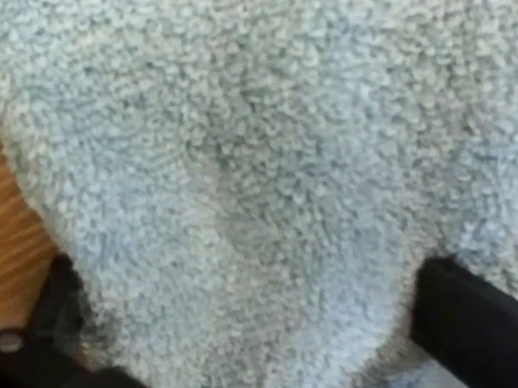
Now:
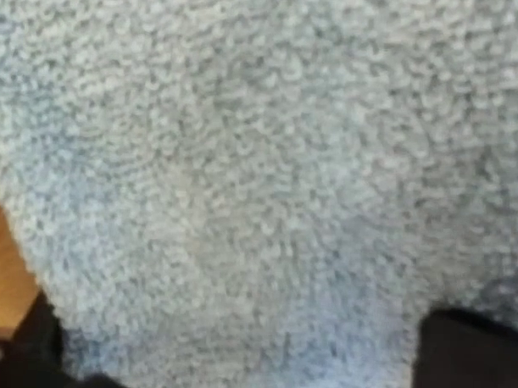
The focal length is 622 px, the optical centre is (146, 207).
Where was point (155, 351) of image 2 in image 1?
moved
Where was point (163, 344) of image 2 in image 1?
moved
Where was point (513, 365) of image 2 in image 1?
on the gripper
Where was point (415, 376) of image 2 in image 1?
on the gripper
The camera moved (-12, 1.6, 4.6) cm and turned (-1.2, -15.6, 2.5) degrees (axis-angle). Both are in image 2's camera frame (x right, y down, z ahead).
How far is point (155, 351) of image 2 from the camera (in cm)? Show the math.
Match in image 1: it moved, so can't triangulate
Depth ≈ 11.8 cm
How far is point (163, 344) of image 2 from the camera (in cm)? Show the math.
Match in image 1: it moved, so can't triangulate
Depth ≈ 12.1 cm
